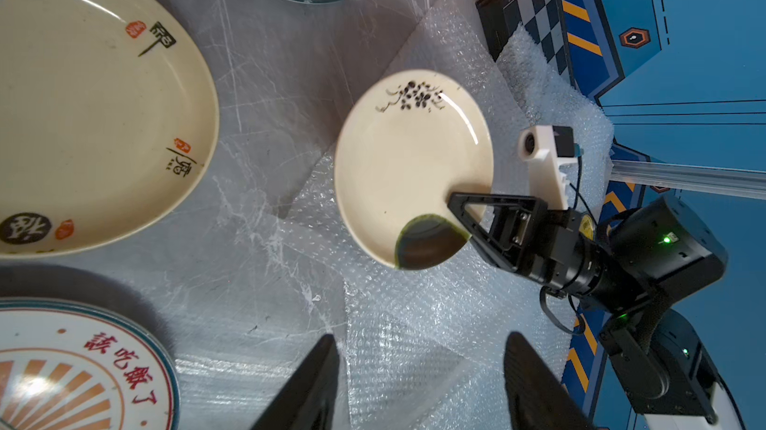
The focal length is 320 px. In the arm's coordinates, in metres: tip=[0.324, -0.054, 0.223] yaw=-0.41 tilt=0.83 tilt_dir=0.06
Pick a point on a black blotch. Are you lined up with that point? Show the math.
Black blotch: at (429, 245)
Spot straight below the gripper: (236, 215)
Offset right in the picture ≈ 0.128 m
Offset up in the picture ≈ -0.033 m
Picture right, in the arm's axes = (cos(yaw), sin(yaw)) = (cos(-0.41), sin(-0.41)) = (0.917, -0.399)
Picture up, in the arm's axes = (-sin(yaw), cos(yaw)) = (0.399, 0.917)
Move = offset right × picture right + offset up × picture up = 0.128 × (0.917, -0.399) + (-0.033) × (0.399, 0.917) = (0.104, -0.081) m
New position = tip + move = (0.324, -0.054) + (0.104, -0.081) = (0.428, -0.135) m
Distance to move = √(0.104² + (-0.081)²) = 0.132 m
Lined up (within 0.02 m)? 0.132 ≥ 0.02, so no
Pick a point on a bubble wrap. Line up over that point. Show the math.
Bubble wrap: at (411, 335)
Spot straight below the gripper: (236, 215)
Offset right in the picture ≈ 0.176 m
Offset up in the picture ≈ -0.172 m
Picture right, in the arm's axes = (cos(yaw), sin(yaw)) = (cos(-0.41), sin(-0.41)) = (0.917, -0.399)
Picture up, in the arm's axes = (-sin(yaw), cos(yaw)) = (0.399, 0.917)
Move = offset right × picture right + offset up × picture up = 0.176 × (0.917, -0.399) + (-0.172) × (0.399, 0.917) = (0.093, -0.228) m
New position = tip + move = (0.324, -0.054) + (0.093, -0.228) = (0.417, -0.282) m
Distance to move = √(0.093² + (-0.228)²) = 0.246 m
Lined up to begin with (within 0.02 m)? 0.246 ≥ 0.02, so no
